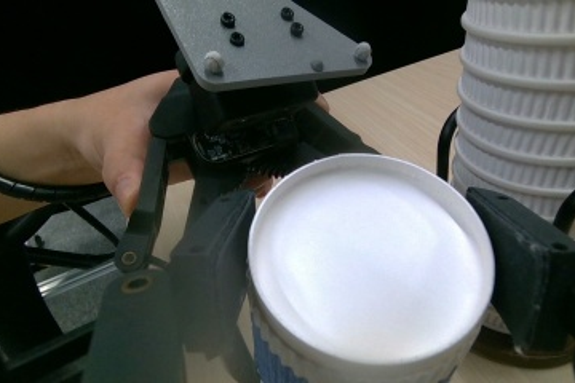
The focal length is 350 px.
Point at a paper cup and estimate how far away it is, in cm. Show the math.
Pixel: (372, 256)
Endpoints: (249, 268), (492, 268)
Size in the image = 492 - 249 = 243 px
True size ≈ 5.0 cm
Distance from the camera = focal length × true size / size in the image = 350 × 5.0 / 243 = 7.2 cm
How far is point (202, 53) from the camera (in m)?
0.100
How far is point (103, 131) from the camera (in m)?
0.175
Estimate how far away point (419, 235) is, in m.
0.078
